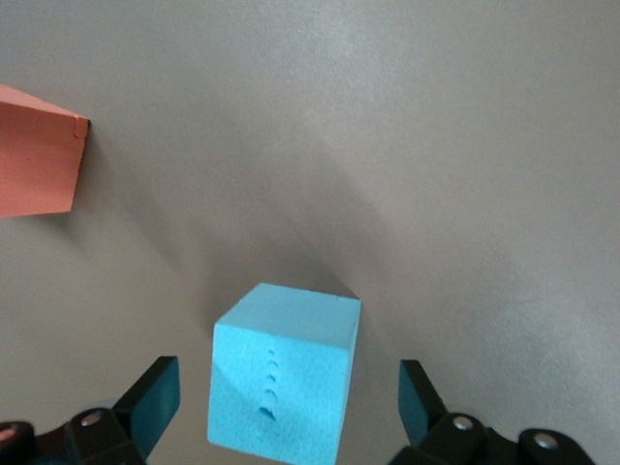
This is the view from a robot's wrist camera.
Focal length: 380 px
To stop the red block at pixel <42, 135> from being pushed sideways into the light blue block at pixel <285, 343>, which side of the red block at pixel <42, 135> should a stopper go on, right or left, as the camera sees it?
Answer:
Right
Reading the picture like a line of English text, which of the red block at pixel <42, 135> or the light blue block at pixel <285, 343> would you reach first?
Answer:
The red block
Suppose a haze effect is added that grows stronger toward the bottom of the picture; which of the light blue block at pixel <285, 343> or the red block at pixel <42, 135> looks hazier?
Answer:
The light blue block
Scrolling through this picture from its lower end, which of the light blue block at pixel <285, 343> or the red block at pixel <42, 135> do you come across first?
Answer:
The light blue block
